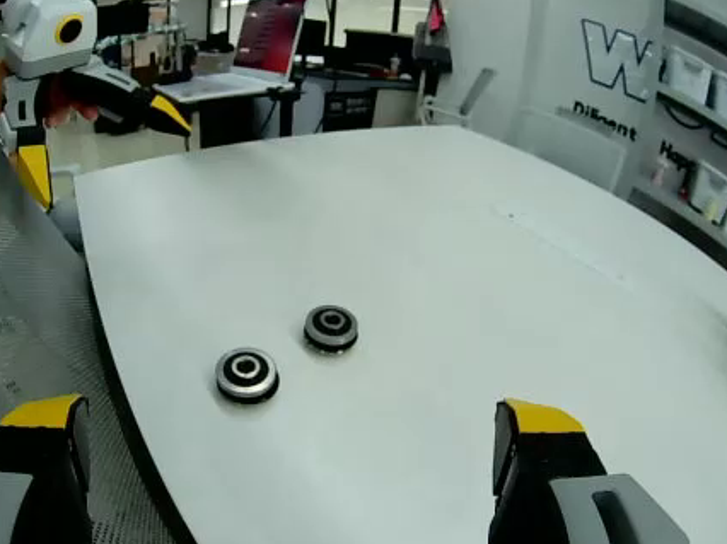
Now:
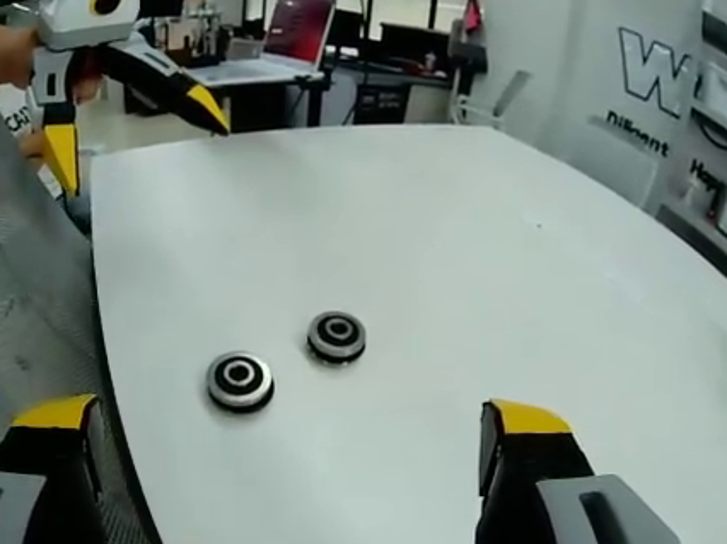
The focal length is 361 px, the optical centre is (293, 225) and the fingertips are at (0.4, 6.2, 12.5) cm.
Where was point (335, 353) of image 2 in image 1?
[330, 343]
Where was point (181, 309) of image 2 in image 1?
[181, 312]
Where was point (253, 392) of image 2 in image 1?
[260, 383]
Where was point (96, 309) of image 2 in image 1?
[96, 319]
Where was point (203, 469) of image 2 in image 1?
[220, 459]
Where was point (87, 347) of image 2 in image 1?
[82, 360]
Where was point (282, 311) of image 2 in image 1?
[274, 307]
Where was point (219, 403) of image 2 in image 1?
[228, 395]
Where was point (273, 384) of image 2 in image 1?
[278, 376]
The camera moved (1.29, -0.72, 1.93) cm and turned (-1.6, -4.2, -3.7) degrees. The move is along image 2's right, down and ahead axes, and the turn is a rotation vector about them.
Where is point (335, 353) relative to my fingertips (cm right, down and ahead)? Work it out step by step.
In image 1: (330, 343)
Lens distortion: too large to triangulate
Estimated depth ≈ 24.0 cm
Right of the camera ≈ 2.9 cm
Down from the camera ≈ 9.0 cm
From the fingertips = (right, down, depth) − fingertips = (2.9, 9.0, 24.0) − (0.4, 6.2, 12.5) = (2.5, 2.8, 11.5) cm
If I closed now, would that point be between the fingertips? no
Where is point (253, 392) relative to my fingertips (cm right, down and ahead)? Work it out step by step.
In image 1: (260, 383)
Lens distortion: small
Corrected for the turn = (260, 383) rotated by (1.6, 4.2, 3.7) degrees = (277, 369)
Disparity in x = 277 − 253 = 24 px
Pixels from centre = 277 − 293 = -16 px
Depth = (focal length × move right − pixels from centre × move ahead) / disparity = (361 × 1.29 − (-16) × 1.93) / 24 = (465.69 − (-30.88)) / 24 = 496.57 / 24 = 20.7 cm
Right of the camera ≈ -2.5 cm
Down from the camera ≈ 10.4 cm
From the fingertips = (right, down, depth) − fingertips = (-2.5, 10.4, 20.7) − (0.4, 6.2, 12.5) = (-2.9, 4.2, 8.2) cm
If I closed now, would that point be between the fingertips? no
